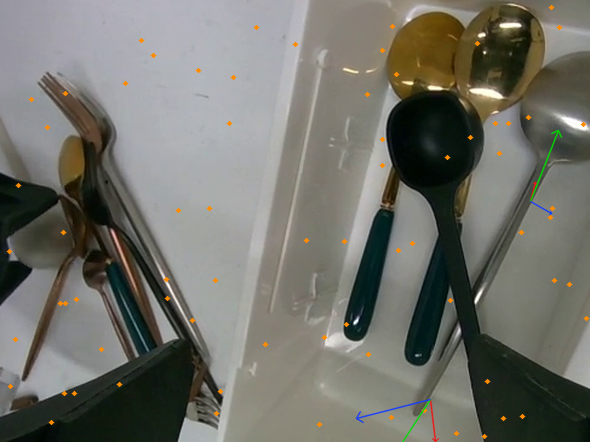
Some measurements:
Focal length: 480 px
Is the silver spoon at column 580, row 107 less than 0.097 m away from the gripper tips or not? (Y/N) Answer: N
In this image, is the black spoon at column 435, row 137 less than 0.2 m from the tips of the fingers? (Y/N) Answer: Y
